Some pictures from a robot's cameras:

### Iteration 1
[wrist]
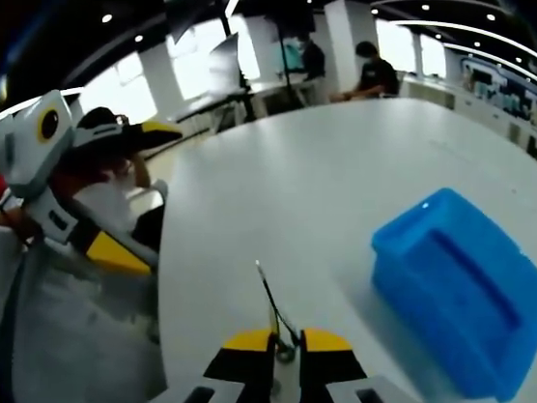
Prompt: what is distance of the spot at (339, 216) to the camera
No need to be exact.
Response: 23 cm, roughly.

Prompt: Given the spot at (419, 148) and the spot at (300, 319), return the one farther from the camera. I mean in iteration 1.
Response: The spot at (419, 148), by depth.

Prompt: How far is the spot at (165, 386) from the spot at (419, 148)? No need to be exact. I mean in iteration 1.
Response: roughly 55 cm


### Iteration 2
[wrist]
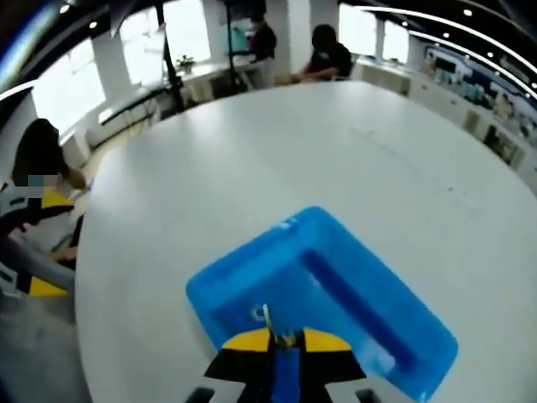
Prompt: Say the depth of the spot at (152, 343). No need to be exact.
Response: The depth is 14 cm.

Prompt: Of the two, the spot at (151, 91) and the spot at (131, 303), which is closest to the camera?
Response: The spot at (131, 303) is nearer the lens.


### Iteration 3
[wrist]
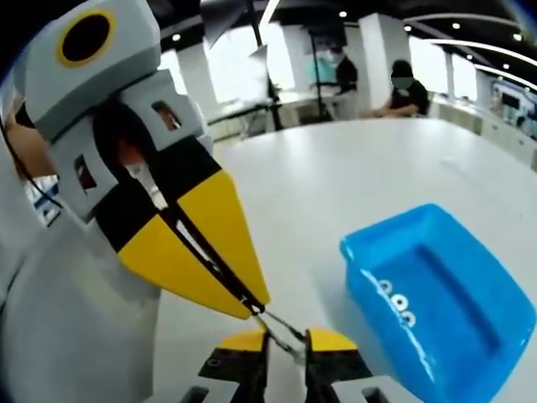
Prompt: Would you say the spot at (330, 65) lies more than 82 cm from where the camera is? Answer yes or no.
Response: yes


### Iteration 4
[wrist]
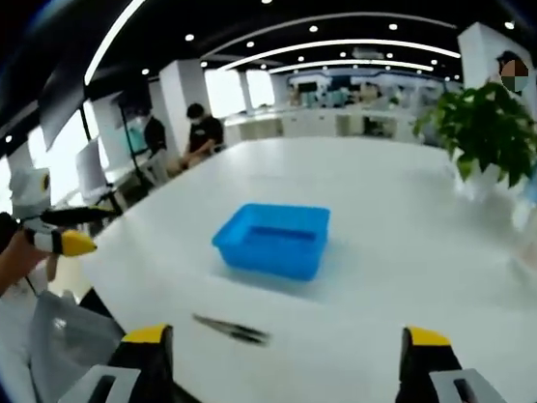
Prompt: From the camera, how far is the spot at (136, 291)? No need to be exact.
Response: Roughly 32 cm from the viewpoint.

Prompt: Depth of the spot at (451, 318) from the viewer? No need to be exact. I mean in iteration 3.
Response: It's 10 cm away.

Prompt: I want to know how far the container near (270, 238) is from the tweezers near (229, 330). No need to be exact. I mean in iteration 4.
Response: Around 19 cm.

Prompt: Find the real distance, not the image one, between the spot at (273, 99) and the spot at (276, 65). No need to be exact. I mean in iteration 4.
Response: roughly 113 cm

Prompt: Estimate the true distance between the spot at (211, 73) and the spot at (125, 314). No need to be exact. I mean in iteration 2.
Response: Around 200 cm, point to point.

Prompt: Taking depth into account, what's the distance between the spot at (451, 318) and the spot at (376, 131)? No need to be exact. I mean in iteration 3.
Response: 59 cm or so.

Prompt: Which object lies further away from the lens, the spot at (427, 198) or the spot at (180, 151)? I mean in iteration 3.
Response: The spot at (427, 198) is further away.

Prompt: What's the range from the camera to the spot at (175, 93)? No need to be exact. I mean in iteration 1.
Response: Depth: 333 cm.

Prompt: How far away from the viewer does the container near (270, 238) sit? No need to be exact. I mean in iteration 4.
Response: I'd estimate 38 cm.

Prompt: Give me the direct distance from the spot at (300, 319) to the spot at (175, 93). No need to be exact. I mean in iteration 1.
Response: That's roughly 432 cm.

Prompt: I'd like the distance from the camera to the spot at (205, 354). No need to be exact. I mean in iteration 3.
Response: Roughly 14 cm from the viewpoint.

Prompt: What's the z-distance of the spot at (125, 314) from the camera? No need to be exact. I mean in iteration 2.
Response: Close to 16 cm.

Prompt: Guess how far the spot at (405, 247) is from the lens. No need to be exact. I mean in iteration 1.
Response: The spot at (405, 247) sits about 16 cm away.

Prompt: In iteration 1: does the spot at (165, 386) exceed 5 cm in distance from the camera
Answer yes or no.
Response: yes

